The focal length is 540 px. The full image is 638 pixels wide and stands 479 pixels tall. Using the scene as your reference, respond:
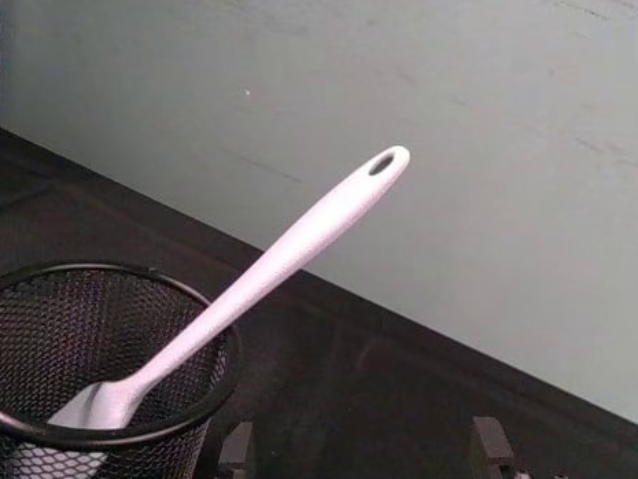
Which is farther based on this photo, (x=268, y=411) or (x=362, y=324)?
(x=362, y=324)

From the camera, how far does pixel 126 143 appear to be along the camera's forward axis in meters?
0.820

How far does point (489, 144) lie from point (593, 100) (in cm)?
12.3

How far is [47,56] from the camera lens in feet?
2.658

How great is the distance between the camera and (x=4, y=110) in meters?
0.869

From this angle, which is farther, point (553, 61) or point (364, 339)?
point (553, 61)

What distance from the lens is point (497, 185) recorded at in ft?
2.202

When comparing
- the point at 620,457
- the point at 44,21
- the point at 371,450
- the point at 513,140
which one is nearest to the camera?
the point at 371,450

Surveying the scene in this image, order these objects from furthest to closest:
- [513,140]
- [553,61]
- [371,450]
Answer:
[513,140]
[553,61]
[371,450]

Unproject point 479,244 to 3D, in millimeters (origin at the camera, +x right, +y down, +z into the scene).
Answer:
(211, 7, 706)

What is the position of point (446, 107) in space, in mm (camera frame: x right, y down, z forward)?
(156, -161, 656)

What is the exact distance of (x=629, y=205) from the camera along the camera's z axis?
631 millimetres

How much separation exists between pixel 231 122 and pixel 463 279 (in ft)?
1.263

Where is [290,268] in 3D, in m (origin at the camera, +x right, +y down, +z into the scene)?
(-0.010, 0.010, 0.192)

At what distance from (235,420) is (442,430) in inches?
5.22

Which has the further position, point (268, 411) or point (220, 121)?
point (220, 121)

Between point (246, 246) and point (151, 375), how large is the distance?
0.251 metres

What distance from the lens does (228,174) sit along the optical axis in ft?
2.576

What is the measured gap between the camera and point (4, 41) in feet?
2.703

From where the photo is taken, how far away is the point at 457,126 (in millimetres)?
660

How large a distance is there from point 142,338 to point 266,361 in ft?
0.449

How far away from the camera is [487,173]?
2.195ft

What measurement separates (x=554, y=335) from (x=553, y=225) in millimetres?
158
